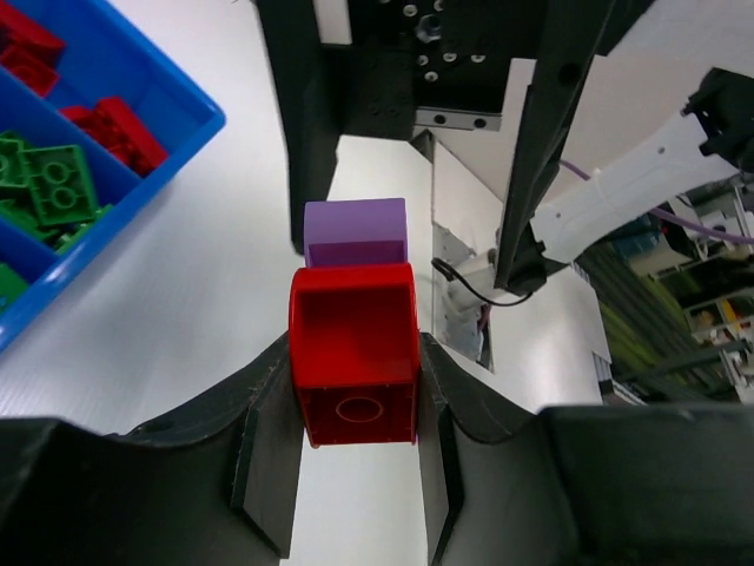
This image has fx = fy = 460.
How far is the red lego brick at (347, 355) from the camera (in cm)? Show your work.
Physical size: about 3.3 cm
Edge pixels: (291, 358), (418, 352)
Apparent size = sqrt((418 - 291)^2 + (358 - 352)^2) = 127 px
Distance = focal length * physical size / apparent size = 460 * 3.3 / 127 = 12.0 cm
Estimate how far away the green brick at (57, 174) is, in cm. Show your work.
Physical size: about 5.0 cm
Edge pixels: (51, 148), (70, 223)
Apparent size = sqrt((70 - 51)^2 + (223 - 148)^2) = 77 px
Distance = focal length * physical size / apparent size = 460 * 5.0 / 77 = 29.9 cm
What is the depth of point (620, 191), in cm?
48.1
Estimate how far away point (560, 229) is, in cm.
52.9
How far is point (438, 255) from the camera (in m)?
0.68
